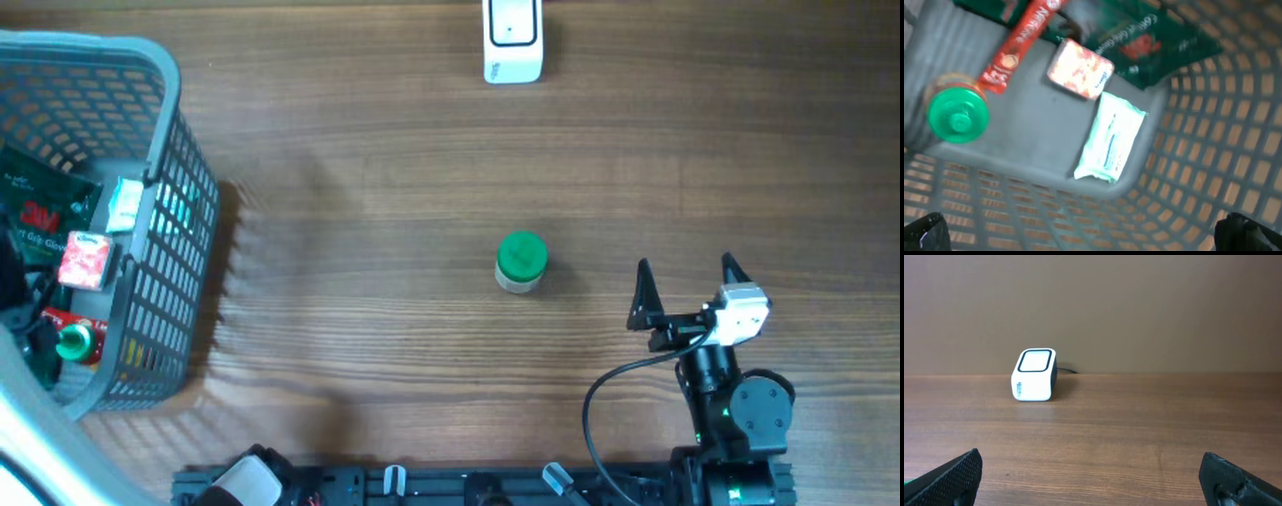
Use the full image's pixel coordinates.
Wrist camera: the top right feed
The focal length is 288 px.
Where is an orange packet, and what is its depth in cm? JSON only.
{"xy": [1079, 68], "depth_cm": 36.1}
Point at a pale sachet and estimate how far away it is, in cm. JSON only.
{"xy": [1108, 137], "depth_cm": 40.7}
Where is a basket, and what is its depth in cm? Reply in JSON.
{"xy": [1263, 100], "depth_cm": 33.4}
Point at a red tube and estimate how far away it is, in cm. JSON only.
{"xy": [1023, 39], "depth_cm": 30.9}
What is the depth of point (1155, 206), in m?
0.41
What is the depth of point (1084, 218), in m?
0.34
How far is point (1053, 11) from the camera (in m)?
0.30
